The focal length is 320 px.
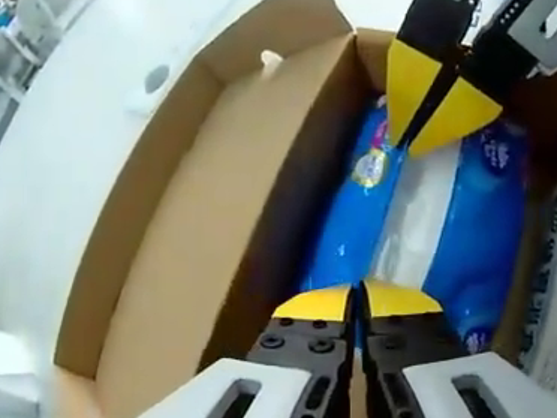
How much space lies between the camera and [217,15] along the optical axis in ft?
1.084

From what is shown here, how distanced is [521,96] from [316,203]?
10.9 cm

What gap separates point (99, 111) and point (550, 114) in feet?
1.500

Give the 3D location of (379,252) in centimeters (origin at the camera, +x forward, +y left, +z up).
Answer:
(13.4, -4.3, -2.0)

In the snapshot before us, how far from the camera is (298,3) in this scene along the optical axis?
13.8cm

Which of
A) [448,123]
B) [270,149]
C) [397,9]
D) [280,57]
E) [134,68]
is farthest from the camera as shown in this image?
[134,68]

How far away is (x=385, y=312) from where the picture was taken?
3.41 inches

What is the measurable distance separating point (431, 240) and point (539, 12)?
9.7 cm

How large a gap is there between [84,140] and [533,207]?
18.05 inches

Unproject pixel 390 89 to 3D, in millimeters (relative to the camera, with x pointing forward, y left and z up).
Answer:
(107, -41, 45)

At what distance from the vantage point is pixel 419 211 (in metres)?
0.126

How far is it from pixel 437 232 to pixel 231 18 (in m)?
0.326

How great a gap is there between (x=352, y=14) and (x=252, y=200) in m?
0.228

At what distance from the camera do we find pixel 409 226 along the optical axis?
0.128 metres

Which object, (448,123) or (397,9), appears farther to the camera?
(397,9)

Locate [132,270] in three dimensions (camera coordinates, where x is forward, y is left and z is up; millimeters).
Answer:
(228, 115, -52)

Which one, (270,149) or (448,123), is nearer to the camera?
(448,123)

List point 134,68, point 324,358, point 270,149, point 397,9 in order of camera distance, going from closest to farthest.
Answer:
point 324,358 < point 270,149 < point 397,9 < point 134,68

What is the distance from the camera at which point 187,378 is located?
111mm

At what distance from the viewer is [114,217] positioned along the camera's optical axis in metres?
0.221

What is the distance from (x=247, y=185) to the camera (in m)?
0.137

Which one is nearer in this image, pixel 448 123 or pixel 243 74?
pixel 448 123

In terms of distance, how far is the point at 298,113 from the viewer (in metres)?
0.130
